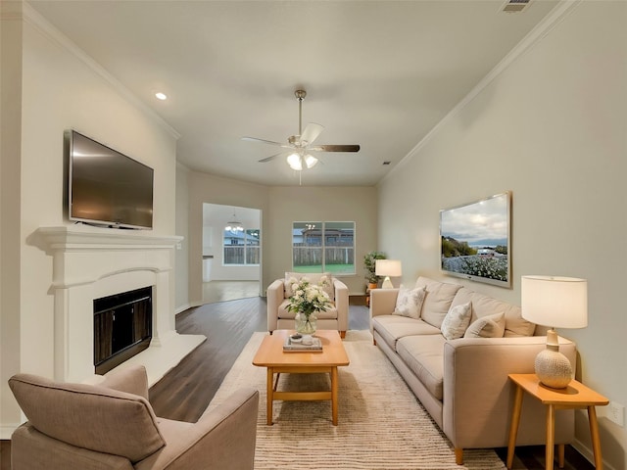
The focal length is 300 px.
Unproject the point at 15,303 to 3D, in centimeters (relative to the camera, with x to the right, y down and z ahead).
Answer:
(-208, 48, 207)

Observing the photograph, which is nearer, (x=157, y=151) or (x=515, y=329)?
(x=515, y=329)

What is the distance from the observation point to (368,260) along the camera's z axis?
283 inches

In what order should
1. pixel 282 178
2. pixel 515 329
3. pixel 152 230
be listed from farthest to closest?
pixel 282 178 > pixel 152 230 > pixel 515 329

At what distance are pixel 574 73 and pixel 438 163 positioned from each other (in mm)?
2131

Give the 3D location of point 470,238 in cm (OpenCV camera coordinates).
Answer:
(171, 4, 321)

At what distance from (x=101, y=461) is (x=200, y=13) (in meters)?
2.54

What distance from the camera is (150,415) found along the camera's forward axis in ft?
3.32

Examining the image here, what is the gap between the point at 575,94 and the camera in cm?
195

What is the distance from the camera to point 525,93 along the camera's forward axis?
2.40 metres

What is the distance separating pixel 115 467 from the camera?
3.16 feet

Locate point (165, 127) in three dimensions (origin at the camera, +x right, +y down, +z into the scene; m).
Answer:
(-2.00, -1.44, 3.98)

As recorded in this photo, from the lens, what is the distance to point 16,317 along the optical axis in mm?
2064

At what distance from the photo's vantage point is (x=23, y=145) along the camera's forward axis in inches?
82.9

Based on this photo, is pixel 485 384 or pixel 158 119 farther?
pixel 158 119

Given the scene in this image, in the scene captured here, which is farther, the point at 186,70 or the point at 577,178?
the point at 186,70

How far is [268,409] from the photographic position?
226 centimetres

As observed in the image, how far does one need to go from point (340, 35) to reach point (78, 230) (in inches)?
101

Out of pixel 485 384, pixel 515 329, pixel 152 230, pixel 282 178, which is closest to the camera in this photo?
pixel 485 384

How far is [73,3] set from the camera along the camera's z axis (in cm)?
202

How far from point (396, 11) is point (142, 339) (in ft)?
13.7

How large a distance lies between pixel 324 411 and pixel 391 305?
1.90 meters

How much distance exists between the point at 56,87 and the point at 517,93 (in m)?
3.76
